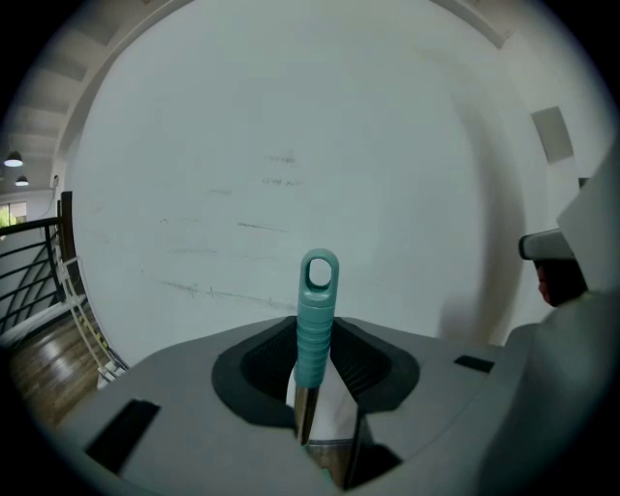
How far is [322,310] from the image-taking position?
8.3 cm

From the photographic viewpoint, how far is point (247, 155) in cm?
16.3

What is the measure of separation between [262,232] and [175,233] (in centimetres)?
15.3

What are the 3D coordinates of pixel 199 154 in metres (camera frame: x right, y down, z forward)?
(-0.163, -0.135, 0.161)

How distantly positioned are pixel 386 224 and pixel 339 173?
9.0 cm

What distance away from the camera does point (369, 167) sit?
167 millimetres

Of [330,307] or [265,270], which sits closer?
[330,307]

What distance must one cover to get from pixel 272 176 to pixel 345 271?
0.156 meters

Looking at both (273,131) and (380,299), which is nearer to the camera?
(273,131)

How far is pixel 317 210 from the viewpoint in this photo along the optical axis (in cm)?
17.8

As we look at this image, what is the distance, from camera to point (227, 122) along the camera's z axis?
15.2cm

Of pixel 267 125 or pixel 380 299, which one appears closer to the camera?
pixel 267 125

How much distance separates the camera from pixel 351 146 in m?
0.161

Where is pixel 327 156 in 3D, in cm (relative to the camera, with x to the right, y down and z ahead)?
(2.1, -11.3, 16.5)

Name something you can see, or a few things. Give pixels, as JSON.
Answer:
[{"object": "metal pole", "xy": [304, 412]}]

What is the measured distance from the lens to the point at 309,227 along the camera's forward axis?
183 millimetres

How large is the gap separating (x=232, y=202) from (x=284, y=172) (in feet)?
0.257

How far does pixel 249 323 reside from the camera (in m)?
0.210
